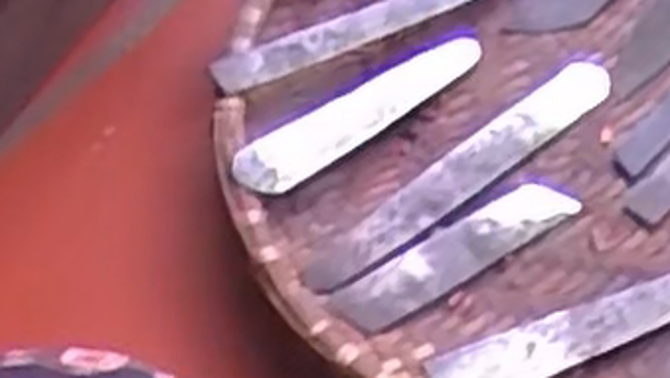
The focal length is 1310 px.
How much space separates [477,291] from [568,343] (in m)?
0.040

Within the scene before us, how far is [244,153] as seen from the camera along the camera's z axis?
0.501m

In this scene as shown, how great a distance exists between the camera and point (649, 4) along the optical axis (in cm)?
56.2

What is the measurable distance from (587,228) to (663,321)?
0.049 meters

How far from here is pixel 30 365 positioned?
35.4cm

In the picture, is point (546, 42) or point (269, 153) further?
point (546, 42)

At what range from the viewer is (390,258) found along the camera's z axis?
49.6 cm

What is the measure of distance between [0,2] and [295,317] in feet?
0.551

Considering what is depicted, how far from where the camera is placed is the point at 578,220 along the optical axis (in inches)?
20.19

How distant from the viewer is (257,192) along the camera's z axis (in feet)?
1.651

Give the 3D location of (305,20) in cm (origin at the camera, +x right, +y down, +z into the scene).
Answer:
(-1.3, -7.3, 56.5)

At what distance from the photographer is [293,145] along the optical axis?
501mm

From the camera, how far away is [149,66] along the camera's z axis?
55.2 centimetres

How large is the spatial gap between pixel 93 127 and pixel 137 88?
0.089ft

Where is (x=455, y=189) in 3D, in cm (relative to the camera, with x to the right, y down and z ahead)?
(4.8, 0.0, 51.7)

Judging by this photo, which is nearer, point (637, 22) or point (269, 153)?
point (269, 153)

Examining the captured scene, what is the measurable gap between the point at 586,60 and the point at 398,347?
158 mm

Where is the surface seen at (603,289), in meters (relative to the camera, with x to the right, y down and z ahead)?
(0.102, 0.038, 0.493)

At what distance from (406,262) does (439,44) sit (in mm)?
112

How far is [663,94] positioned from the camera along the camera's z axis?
53.8 centimetres
